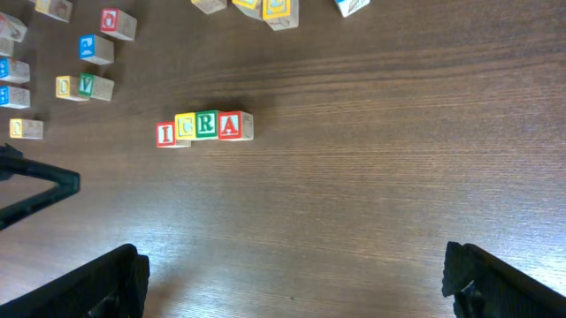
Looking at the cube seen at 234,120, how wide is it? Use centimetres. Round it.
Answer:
Best guess: 4 cm.
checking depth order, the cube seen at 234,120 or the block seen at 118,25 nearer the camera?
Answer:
The cube is closer to the camera.
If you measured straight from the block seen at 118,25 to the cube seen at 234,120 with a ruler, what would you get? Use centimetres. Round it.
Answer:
~23 cm
